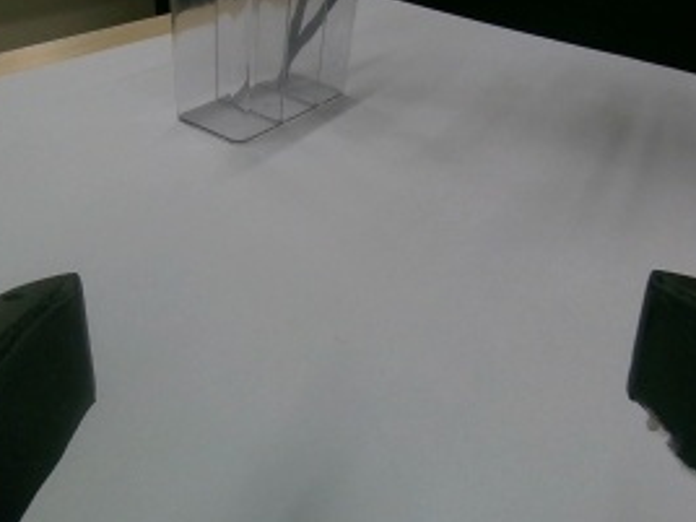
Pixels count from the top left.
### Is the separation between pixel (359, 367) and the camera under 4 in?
no

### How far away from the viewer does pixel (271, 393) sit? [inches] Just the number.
8.3

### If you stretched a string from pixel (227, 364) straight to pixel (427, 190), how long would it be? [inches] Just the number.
6.9

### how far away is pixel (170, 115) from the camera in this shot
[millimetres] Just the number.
376

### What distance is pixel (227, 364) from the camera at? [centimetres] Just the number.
21.7

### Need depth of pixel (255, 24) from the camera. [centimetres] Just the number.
32.1

